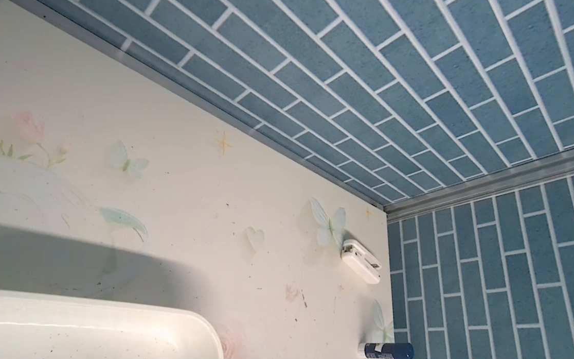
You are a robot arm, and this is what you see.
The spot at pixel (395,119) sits 56 cm from the camera.
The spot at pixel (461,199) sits 74 cm from the camera.
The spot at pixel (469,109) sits 54 cm from the camera.
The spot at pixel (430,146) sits 62 cm from the camera.
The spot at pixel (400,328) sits 74 cm from the camera.
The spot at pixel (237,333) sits 44 cm from the camera.
